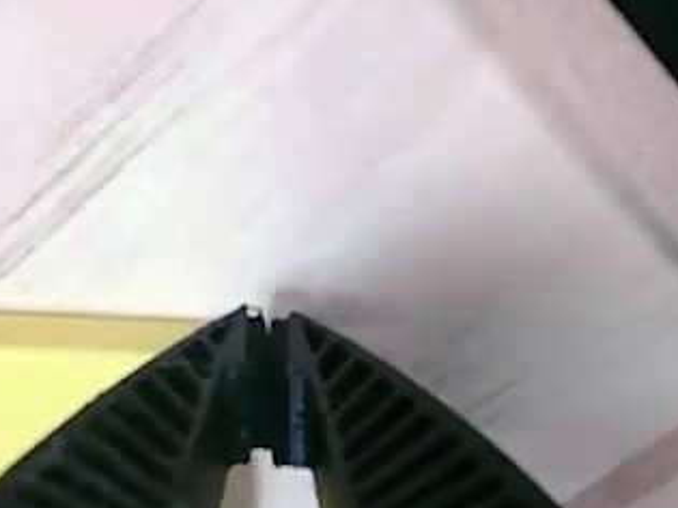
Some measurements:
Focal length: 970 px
At what distance from the camera does the surface at [72, 422] appear? Answer: 105 millimetres or so.
What depth would a depth sensor at the camera report for the surface at [386, 194]? Answer: It's about 122 millimetres away.
Checking: how far is the surface at [425, 270] from my camera right now? Answer: 127 millimetres or so.
